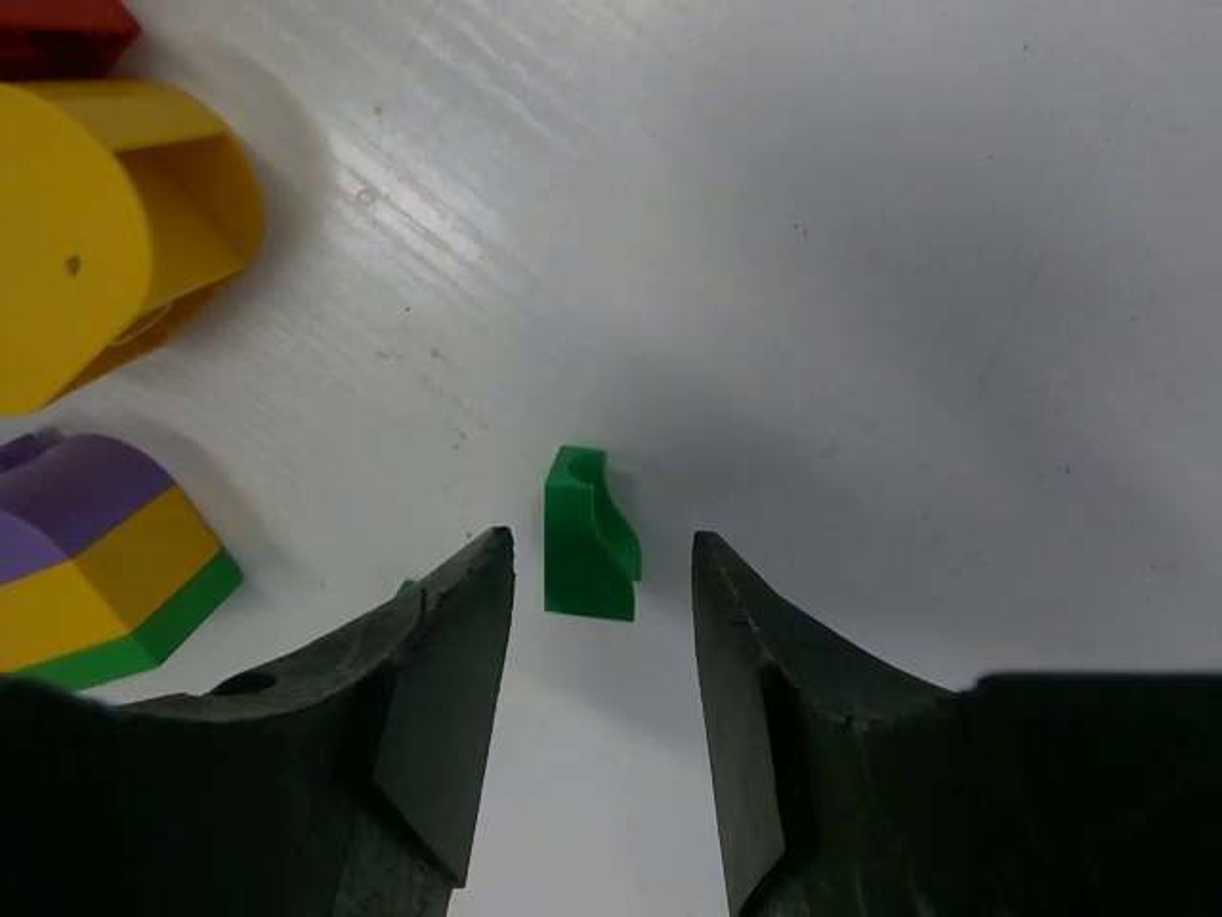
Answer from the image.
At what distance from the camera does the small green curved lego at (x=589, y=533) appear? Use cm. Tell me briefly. The camera is separated from the small green curved lego at (x=589, y=533) by 14.5 centimetres.
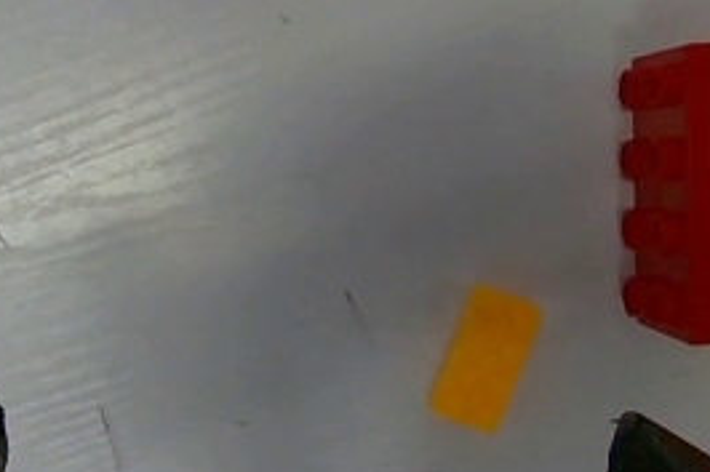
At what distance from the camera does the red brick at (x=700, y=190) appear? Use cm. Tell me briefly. The camera is separated from the red brick at (x=700, y=190) by 21.9 centimetres.
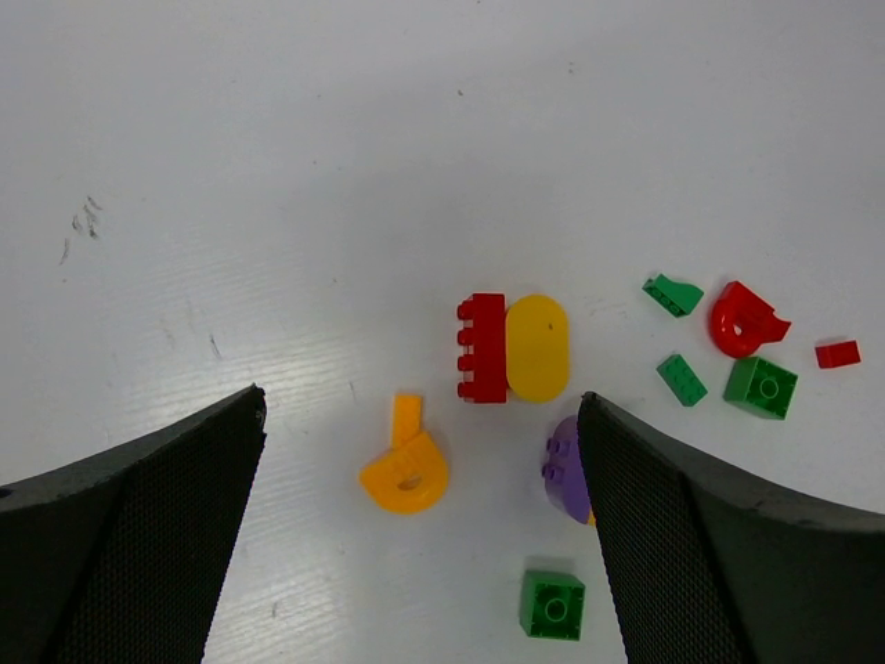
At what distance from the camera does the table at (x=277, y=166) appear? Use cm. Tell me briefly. The camera is separated from the table at (x=277, y=166) by 33.8 centimetres.
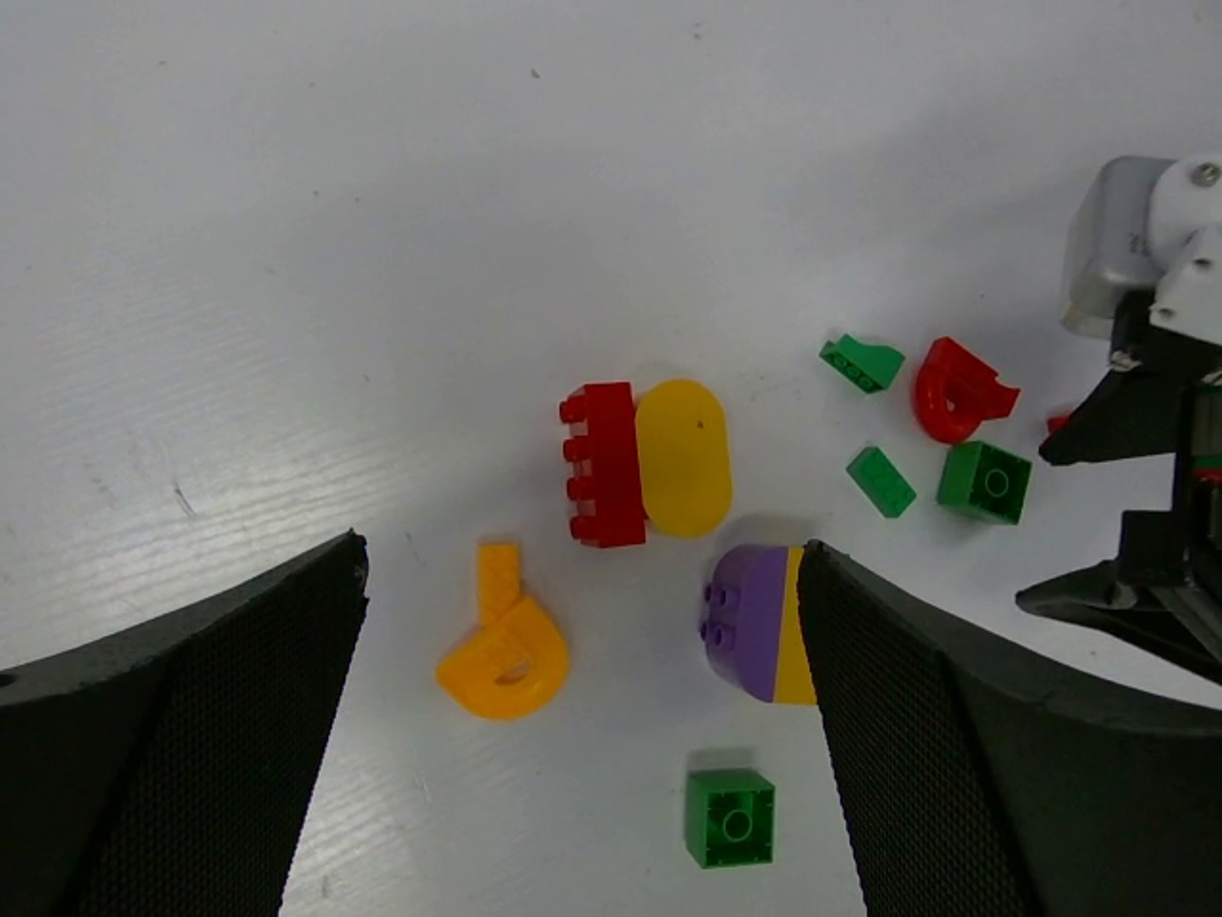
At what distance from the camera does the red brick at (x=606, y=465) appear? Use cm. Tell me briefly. The camera is separated from the red brick at (x=606, y=465) by 29.0 centimetres.
